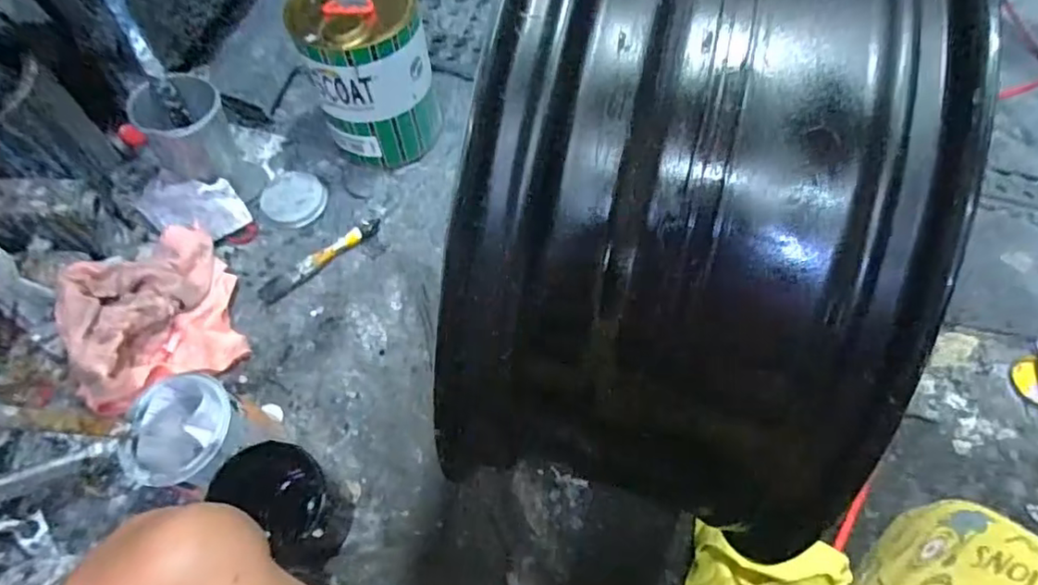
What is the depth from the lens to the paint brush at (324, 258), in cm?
80.3
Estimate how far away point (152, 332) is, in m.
0.667
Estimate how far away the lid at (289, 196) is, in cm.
84.8
